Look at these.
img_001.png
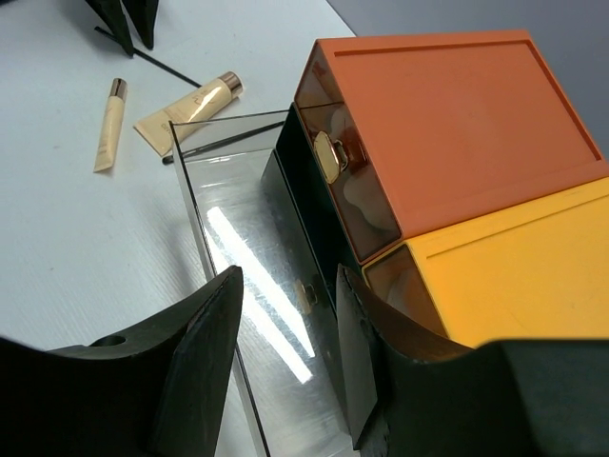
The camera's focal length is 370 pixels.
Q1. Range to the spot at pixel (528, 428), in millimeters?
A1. 30

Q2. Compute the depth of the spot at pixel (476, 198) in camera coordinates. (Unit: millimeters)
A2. 269

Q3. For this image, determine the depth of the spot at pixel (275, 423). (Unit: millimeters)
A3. 394

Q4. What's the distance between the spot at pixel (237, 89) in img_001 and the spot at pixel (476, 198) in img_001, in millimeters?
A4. 356

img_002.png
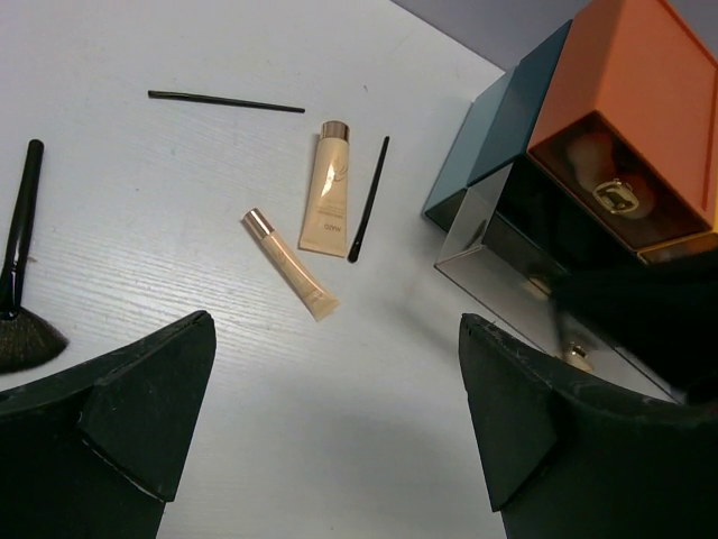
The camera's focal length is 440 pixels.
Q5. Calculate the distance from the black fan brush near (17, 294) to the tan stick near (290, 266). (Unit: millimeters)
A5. 220

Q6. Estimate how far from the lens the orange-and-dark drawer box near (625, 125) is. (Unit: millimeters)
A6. 354

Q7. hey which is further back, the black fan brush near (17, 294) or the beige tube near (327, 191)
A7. beige tube

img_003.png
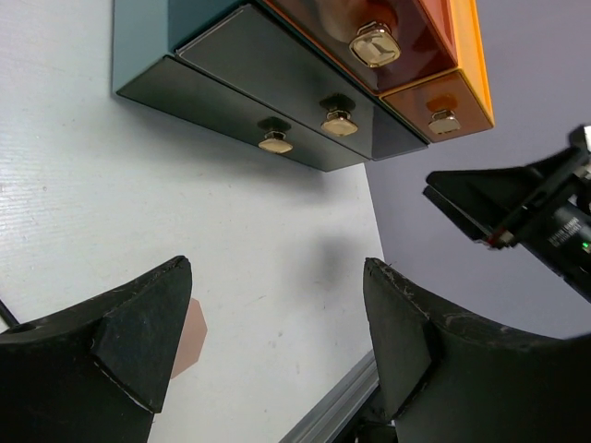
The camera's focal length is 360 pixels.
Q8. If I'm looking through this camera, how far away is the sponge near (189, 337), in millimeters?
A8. 292

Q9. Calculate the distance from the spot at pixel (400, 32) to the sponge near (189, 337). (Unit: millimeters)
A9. 274

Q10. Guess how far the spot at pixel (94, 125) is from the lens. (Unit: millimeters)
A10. 285

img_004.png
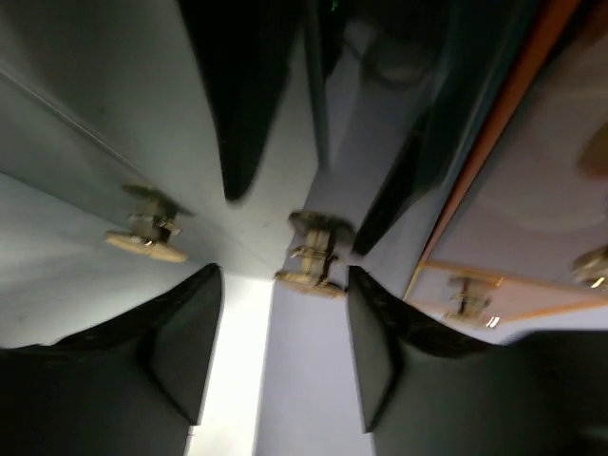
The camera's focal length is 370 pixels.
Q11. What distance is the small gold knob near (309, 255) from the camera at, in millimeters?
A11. 147

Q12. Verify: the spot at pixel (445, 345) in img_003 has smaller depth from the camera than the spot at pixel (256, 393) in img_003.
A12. Yes.

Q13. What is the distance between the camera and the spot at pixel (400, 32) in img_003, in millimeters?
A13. 242

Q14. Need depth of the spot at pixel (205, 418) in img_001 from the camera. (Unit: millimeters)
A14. 93

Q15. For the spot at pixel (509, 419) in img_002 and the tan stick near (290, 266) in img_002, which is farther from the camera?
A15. tan stick near (290, 266) in img_002

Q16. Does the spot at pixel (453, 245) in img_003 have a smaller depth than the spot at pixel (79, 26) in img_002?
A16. No.

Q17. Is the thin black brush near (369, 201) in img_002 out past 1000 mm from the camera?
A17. No.

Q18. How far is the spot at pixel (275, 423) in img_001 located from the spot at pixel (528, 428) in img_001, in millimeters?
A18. 412

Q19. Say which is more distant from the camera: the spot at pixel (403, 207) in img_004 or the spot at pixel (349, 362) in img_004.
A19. spot at pixel (349, 362) in img_004

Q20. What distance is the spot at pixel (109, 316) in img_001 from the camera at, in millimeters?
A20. 382

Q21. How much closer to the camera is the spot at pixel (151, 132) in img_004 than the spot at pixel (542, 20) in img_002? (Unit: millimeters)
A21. 525

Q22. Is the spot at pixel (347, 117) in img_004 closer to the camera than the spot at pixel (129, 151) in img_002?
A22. Yes.

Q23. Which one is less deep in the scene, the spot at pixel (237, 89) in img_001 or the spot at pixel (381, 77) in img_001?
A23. spot at pixel (381, 77) in img_001

